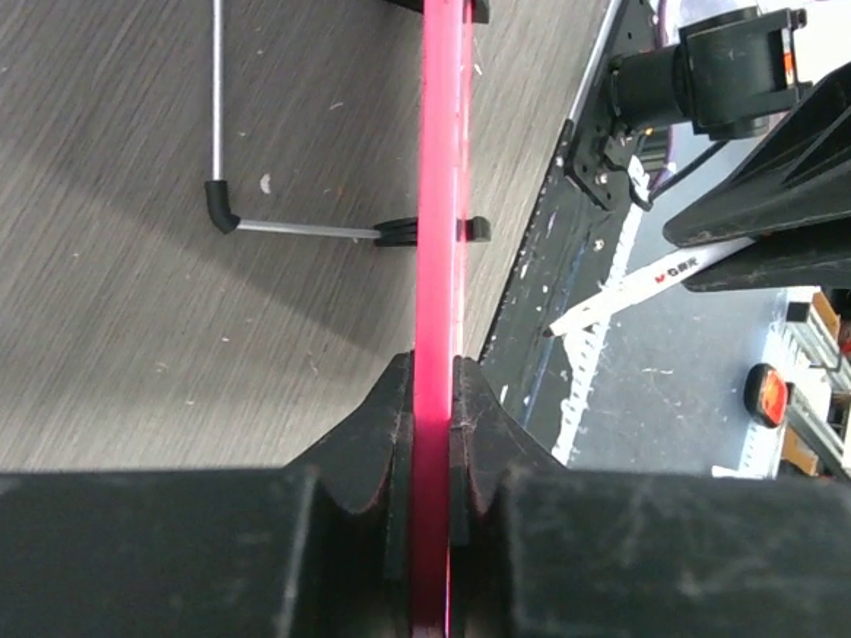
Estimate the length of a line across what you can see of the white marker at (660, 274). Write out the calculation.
True span ≈ 7.0 cm
Edges: (544, 333), (732, 239)
Span in pixels = √((732 - 544)² + (333 - 239)²) = 210 px
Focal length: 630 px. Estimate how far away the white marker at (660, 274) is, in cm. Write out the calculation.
Distance = focal length × true span / span in pixels = 630 × 7.0 / 210 = 21.0 cm
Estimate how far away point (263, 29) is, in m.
0.327
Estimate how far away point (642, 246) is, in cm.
58.3
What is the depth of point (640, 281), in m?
0.213
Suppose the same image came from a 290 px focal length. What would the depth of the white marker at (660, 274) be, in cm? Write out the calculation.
Distance = focal length × true span / span in pixels = 290 × 7.0 / 210 = 9.7 cm
